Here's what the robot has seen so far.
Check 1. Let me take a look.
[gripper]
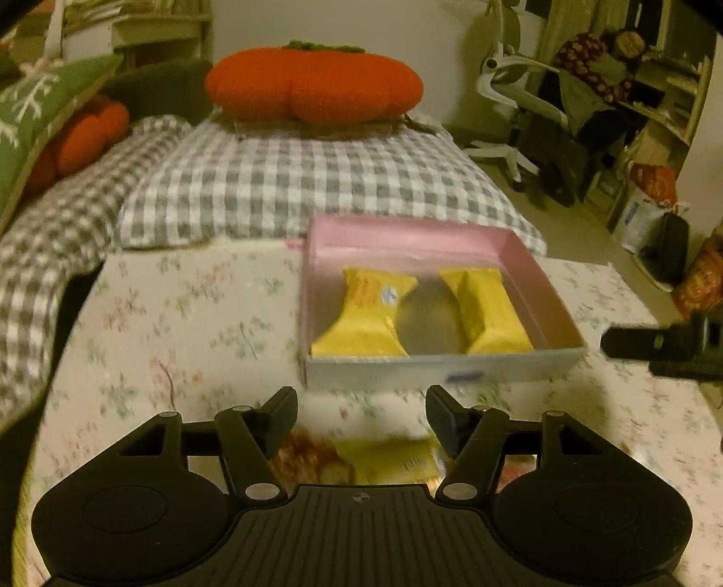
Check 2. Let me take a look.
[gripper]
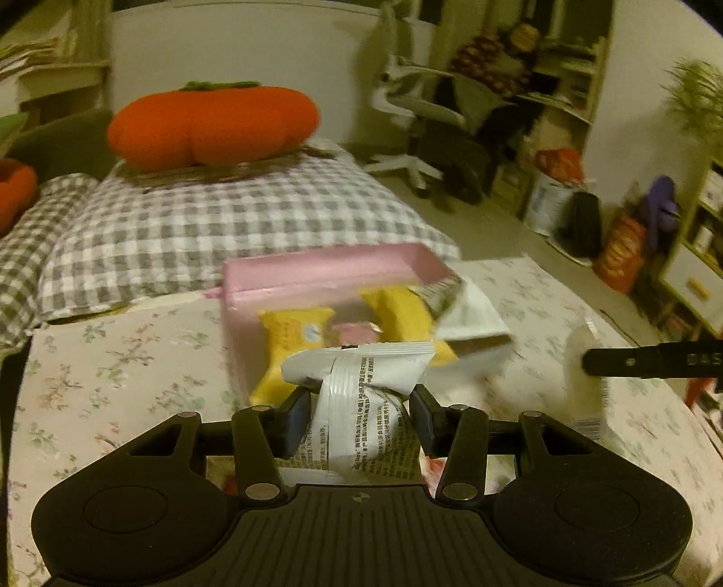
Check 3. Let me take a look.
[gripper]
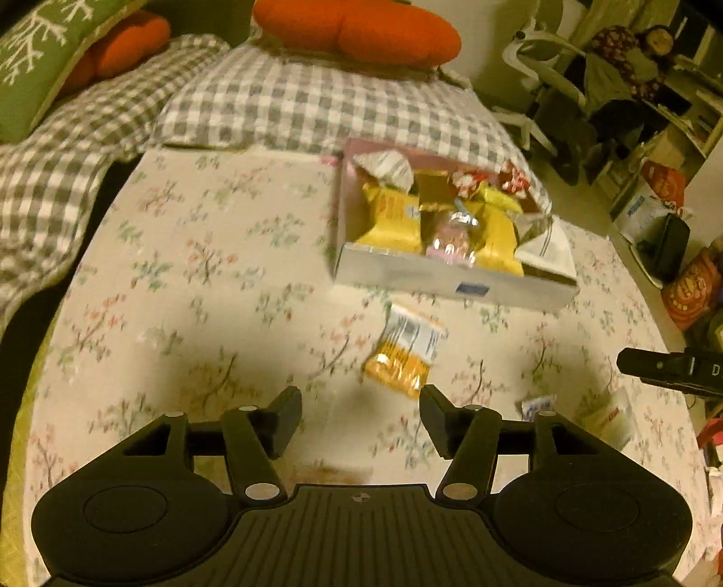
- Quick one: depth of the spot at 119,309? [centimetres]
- 21.8 centimetres
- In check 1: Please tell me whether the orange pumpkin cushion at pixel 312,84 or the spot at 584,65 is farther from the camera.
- The spot at 584,65
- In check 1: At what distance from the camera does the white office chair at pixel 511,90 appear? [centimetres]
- 125.6 centimetres
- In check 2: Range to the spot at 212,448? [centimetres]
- 8.5 centimetres
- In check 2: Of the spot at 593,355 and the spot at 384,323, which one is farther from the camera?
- The spot at 384,323
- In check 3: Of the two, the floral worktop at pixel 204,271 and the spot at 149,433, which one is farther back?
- The floral worktop at pixel 204,271
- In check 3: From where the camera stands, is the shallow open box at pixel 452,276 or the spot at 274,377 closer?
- The spot at 274,377
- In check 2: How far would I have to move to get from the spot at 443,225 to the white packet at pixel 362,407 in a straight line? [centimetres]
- 144.6 centimetres
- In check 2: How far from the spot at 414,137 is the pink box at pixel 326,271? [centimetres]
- 166.5 centimetres
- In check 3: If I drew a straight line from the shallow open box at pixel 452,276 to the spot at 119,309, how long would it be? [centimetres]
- 27.8 centimetres
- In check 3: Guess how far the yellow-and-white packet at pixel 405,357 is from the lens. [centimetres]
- 25.2 centimetres
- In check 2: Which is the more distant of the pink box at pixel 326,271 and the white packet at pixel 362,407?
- The pink box
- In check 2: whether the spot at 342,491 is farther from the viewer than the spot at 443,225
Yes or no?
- No
